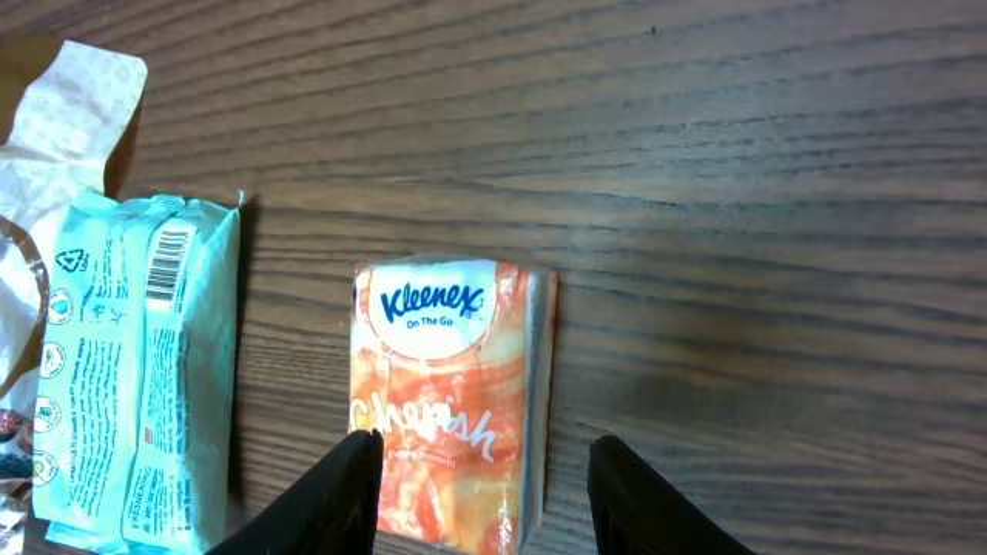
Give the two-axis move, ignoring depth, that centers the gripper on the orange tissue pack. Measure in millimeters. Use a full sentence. The horizontal and vertical correction to target the orange tissue pack is 8 mm left and 15 mm up.
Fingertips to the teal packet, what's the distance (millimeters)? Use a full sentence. Measured from the fingertips, the teal packet is 140 mm away.
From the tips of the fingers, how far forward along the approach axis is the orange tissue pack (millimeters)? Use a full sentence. The approach-axis offset between the TCP and the orange tissue pack is 29 mm.
